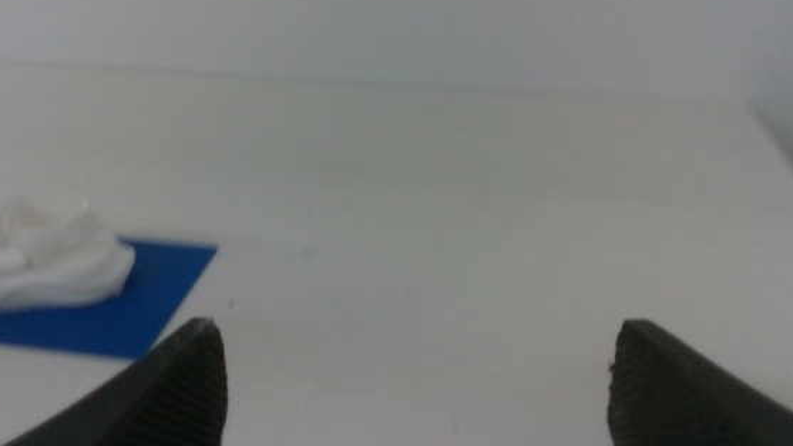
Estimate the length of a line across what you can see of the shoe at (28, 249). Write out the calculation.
Real span ≈ 6.4 cm
Edge pixels: (23, 200), (35, 307)
Apparent span = √((35 − 23)² + (307 − 200)²) = 108 px
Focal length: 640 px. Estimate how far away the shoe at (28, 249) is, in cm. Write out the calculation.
Distance from the camera = focal length × real span / apparent span = 640 × 6.4 / 108 = 37.9 cm
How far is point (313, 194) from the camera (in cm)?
46.7
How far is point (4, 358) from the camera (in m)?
0.333
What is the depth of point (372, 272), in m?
0.392
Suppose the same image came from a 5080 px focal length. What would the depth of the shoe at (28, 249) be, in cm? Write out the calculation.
Distance from the camera = focal length × real span / apparent span = 5080 × 6.4 / 108 = 301.0 cm
